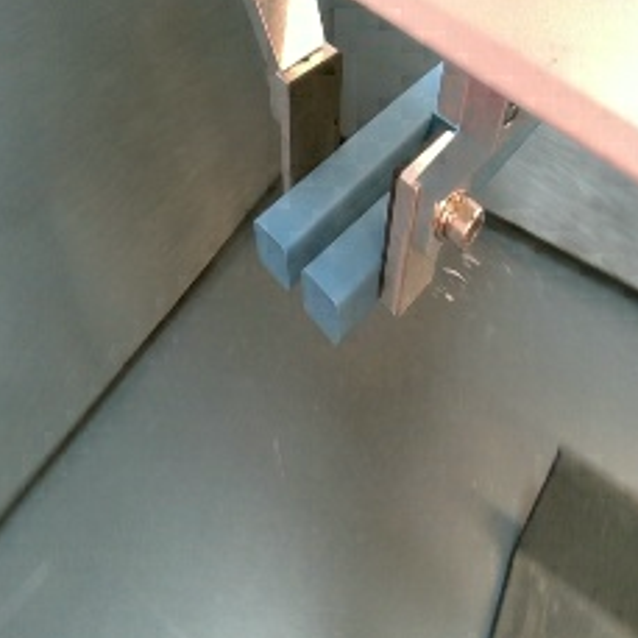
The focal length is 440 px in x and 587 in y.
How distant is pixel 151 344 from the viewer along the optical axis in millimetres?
255

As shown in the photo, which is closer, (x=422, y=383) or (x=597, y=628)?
(x=597, y=628)

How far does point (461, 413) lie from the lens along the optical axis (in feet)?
0.77

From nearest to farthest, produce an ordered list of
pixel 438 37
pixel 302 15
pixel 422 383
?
pixel 438 37 < pixel 302 15 < pixel 422 383

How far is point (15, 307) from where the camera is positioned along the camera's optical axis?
20.9cm

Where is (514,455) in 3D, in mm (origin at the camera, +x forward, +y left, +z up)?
(222, -100, -53)

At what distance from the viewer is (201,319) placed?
0.862 feet

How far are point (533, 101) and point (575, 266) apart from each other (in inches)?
9.80

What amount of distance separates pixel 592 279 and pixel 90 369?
0.30 m

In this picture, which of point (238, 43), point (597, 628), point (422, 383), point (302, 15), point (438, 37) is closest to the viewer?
point (438, 37)

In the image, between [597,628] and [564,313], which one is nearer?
[597,628]

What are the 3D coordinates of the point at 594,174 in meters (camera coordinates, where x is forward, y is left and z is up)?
(0.262, -0.169, 0.067)

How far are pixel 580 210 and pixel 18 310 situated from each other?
315mm

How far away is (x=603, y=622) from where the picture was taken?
0.18 m

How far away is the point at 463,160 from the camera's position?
4.41 inches

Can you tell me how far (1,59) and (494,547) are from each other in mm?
290

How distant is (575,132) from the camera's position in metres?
0.06

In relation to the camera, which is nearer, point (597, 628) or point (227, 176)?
point (597, 628)

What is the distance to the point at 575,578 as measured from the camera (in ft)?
0.61

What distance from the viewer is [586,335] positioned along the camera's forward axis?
0.835 ft

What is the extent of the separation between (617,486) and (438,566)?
0.08 meters

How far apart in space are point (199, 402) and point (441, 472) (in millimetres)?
130

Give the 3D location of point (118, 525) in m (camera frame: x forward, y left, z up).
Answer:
(0.208, 0.096, -0.074)
